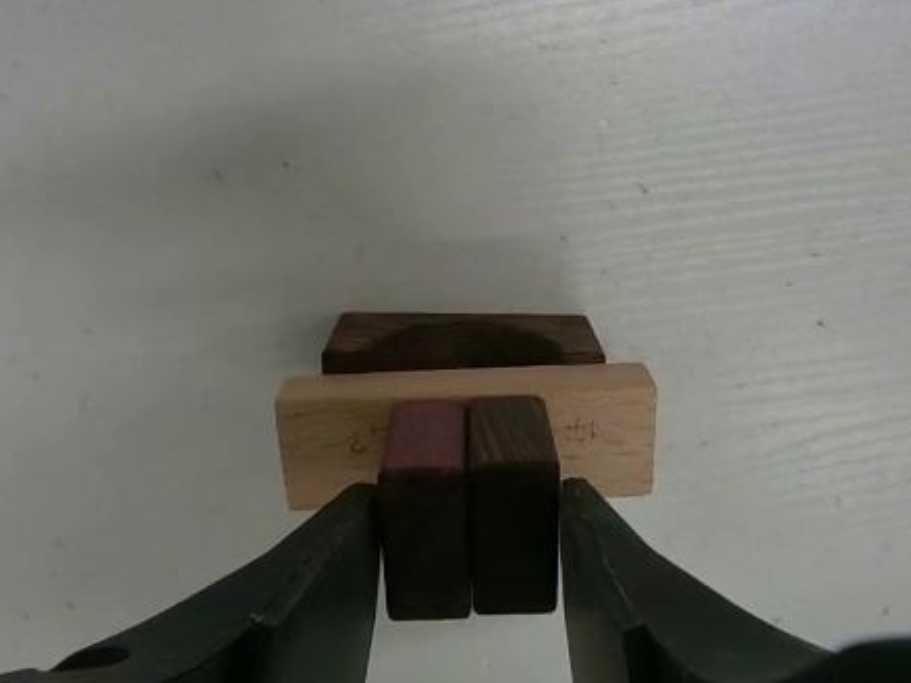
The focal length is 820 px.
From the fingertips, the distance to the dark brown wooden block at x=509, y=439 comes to 15 mm.
